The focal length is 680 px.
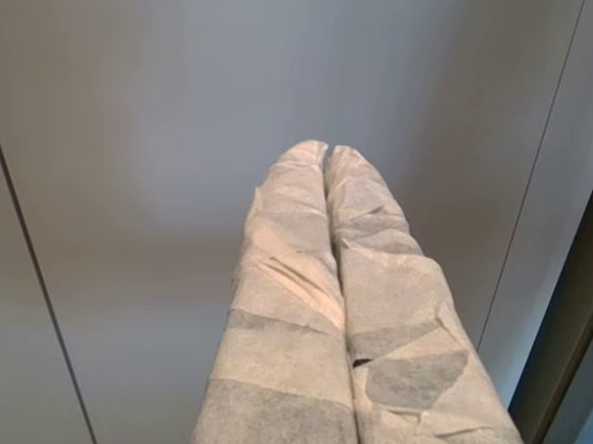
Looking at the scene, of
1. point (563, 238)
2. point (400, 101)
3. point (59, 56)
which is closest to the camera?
point (59, 56)

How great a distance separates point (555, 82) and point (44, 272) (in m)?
0.470

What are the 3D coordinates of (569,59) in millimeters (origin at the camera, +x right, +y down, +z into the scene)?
(215, -131, 552)

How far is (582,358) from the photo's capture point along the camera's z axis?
78.1 cm

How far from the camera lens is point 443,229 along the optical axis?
2.166 feet

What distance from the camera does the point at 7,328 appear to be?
2.141 ft

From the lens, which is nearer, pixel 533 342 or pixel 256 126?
pixel 256 126

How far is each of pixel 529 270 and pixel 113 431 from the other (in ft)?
1.661

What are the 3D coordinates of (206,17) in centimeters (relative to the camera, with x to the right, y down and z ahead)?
(-6.4, -14.4, 47.1)

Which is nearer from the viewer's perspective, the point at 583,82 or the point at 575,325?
the point at 583,82

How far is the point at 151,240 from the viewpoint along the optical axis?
0.606 metres

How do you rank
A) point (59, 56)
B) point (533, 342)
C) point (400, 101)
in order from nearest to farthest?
point (59, 56) → point (400, 101) → point (533, 342)

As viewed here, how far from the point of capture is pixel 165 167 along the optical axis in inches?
21.78

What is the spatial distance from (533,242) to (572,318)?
13.6cm

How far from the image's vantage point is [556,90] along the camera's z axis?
571 millimetres

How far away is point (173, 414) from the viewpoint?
801 millimetres

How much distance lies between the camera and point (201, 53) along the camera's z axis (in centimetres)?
48.9

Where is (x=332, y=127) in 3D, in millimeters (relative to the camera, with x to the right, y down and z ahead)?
(27, -77, 554)

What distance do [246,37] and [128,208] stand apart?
185mm

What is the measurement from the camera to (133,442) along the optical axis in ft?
2.715

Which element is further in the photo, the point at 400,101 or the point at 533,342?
the point at 533,342

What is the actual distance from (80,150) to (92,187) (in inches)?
1.50

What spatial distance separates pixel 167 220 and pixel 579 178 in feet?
1.246
